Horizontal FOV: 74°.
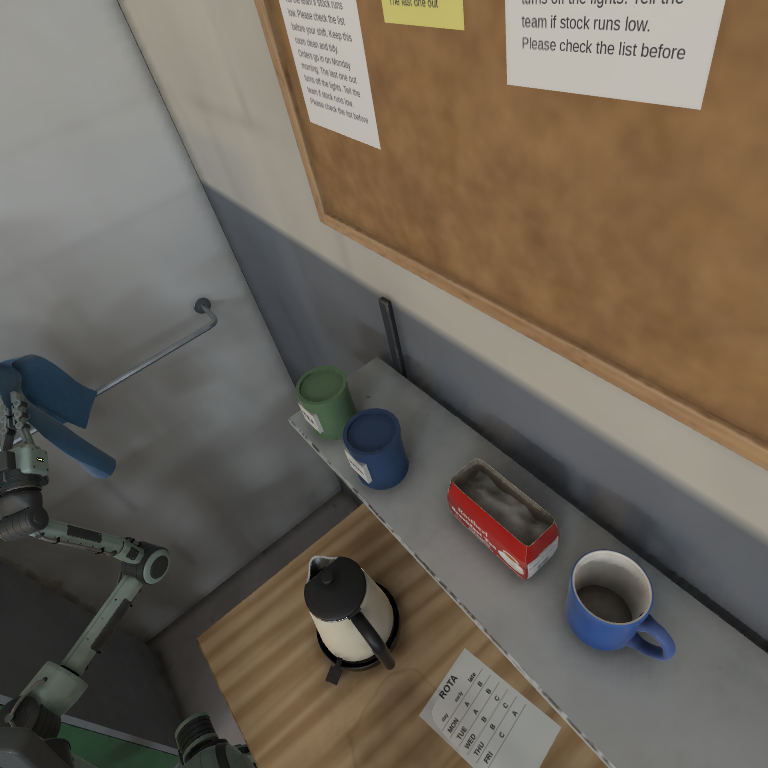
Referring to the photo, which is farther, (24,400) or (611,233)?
(24,400)

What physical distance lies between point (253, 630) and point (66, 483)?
76.5 centimetres

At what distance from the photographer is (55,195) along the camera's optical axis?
1.107m

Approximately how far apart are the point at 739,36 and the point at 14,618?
1710 millimetres

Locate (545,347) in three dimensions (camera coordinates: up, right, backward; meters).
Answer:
(0.041, 0.181, -0.566)

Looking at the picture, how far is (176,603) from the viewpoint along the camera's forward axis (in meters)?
2.040

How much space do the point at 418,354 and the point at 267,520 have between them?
1.538 metres

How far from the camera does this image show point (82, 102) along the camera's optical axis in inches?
41.54

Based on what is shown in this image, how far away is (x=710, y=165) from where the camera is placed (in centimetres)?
31.0

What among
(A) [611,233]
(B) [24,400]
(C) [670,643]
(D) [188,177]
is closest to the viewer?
(A) [611,233]

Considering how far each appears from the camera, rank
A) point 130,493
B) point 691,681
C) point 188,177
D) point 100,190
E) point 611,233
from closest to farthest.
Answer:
point 611,233 → point 691,681 → point 100,190 → point 188,177 → point 130,493

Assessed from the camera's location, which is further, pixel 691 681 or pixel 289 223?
pixel 289 223

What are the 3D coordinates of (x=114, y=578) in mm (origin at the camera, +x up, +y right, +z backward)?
(-679, -941, -1768)

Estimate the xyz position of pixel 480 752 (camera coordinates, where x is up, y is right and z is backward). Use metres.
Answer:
(-0.659, 0.172, -0.905)

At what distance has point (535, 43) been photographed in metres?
0.353

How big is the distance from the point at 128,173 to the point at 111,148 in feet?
0.198

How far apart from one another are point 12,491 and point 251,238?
71.7cm

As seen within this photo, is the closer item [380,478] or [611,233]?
[611,233]

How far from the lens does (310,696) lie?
1.016 metres

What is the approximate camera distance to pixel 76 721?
4.127ft

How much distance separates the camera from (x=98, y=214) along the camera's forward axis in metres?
1.176

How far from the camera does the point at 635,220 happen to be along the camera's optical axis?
1.219 ft

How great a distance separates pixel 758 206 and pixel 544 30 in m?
0.181
